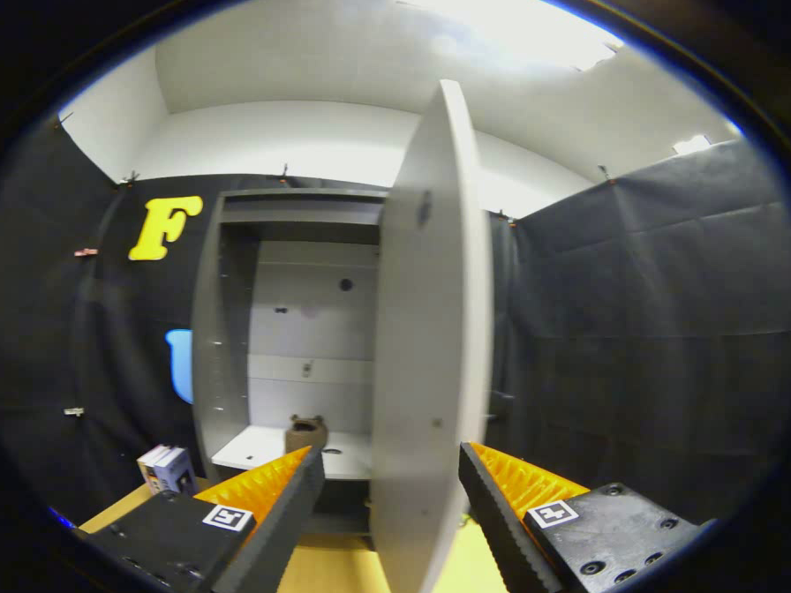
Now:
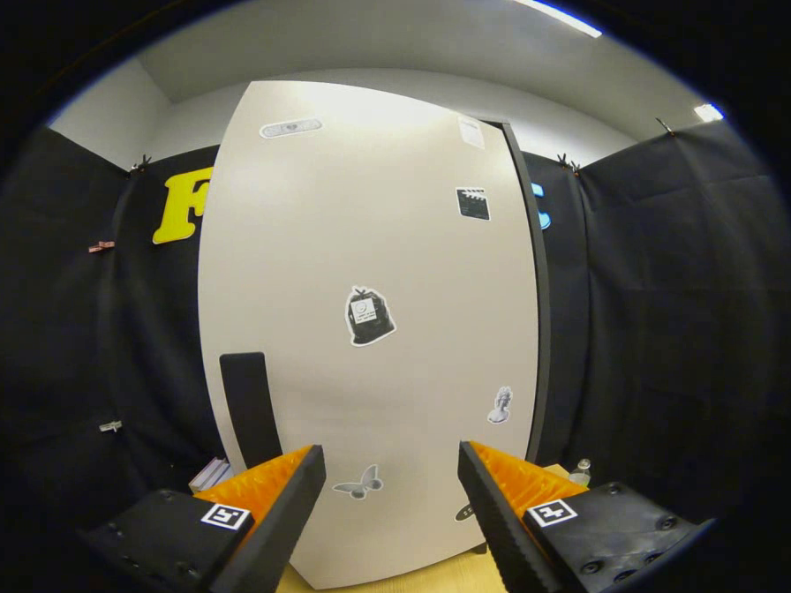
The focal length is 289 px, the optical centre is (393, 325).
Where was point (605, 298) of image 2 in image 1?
[519, 343]
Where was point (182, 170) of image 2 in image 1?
[162, 195]
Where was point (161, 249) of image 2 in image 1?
[136, 264]
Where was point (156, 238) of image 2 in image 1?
[132, 255]
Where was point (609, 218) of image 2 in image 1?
[533, 268]
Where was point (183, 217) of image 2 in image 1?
[157, 240]
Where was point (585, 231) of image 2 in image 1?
[509, 282]
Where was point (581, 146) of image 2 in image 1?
[532, 192]
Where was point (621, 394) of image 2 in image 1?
[530, 431]
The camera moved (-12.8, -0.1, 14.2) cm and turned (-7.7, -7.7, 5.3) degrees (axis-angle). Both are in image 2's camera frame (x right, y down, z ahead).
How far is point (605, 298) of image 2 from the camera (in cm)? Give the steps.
Match in image 1: (519, 343)
Lens distortion: too large to triangulate
Estimated depth ~ 82.3 cm
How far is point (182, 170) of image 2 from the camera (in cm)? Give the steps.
Match in image 1: (162, 195)
Lens distortion: too large to triangulate
Estimated depth ~ 67.1 cm
